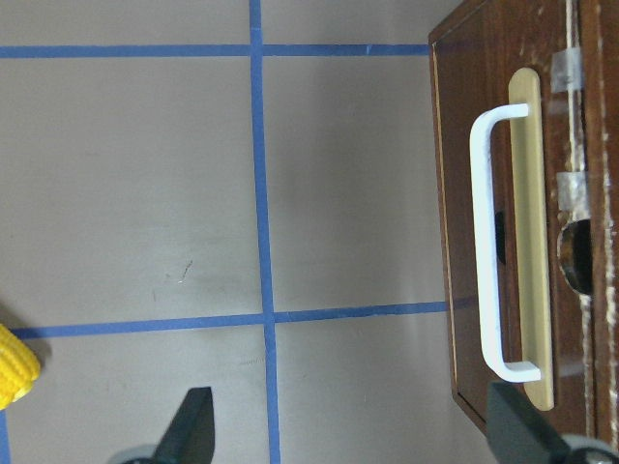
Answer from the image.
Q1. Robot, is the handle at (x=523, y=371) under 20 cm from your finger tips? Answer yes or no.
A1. yes

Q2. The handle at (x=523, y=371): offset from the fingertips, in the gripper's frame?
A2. right 11.6 cm, down 4.0 cm, forward 11.2 cm

